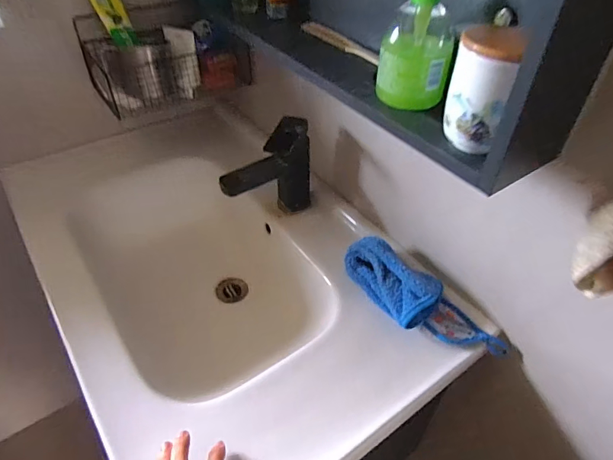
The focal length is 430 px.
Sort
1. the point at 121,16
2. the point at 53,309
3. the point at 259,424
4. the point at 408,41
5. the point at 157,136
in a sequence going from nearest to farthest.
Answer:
the point at 408,41 < the point at 259,424 < the point at 53,309 < the point at 121,16 < the point at 157,136

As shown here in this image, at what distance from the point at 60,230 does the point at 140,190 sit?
0.162 metres

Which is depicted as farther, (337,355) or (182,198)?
(182,198)

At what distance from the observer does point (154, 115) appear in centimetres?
85.5

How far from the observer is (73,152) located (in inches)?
31.61

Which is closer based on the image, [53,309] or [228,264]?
[53,309]

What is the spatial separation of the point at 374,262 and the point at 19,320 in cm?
120.6

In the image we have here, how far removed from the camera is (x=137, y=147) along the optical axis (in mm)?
871

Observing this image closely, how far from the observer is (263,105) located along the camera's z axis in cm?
91.6

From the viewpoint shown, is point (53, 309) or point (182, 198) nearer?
point (53, 309)

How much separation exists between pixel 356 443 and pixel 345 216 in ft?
1.217

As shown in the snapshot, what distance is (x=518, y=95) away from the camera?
31.2 cm

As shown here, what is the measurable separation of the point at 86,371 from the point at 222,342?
0.289 metres

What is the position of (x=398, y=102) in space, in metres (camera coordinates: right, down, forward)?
(0.095, -0.132, 0.446)

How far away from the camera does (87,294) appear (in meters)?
0.633

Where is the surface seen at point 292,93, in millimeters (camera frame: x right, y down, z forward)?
(-28, -280, 894)

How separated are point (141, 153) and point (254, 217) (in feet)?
0.898

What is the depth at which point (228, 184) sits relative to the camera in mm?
688

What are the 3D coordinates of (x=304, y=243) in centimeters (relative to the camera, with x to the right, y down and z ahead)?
(-0.3, 2.2, 72.6)

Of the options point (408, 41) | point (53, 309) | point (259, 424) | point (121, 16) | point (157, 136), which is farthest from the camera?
point (157, 136)

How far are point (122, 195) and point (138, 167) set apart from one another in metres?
0.070

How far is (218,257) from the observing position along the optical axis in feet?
2.791

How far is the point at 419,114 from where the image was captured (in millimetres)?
450
